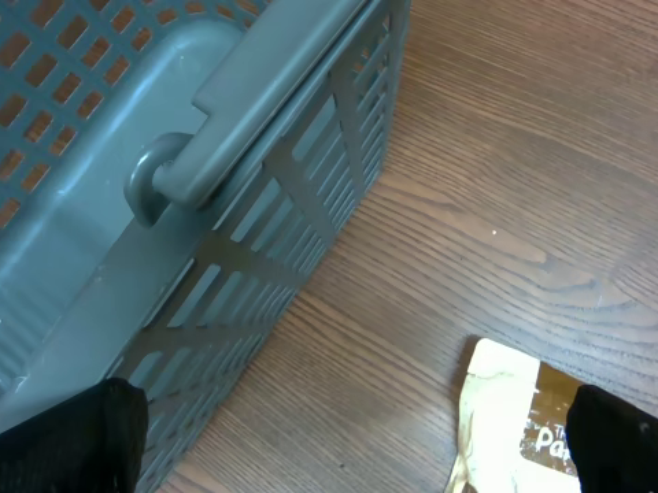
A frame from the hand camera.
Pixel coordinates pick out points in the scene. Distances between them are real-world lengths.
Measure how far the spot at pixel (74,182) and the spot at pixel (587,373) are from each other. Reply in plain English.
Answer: Roughly 44.2cm.
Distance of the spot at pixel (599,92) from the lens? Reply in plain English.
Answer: Approximately 35.6cm.
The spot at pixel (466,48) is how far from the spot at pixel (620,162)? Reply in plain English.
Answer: 16.0cm
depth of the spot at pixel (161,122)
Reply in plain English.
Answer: 39.6cm from the camera.
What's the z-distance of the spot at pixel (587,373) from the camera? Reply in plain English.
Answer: Maybe 31.7cm.
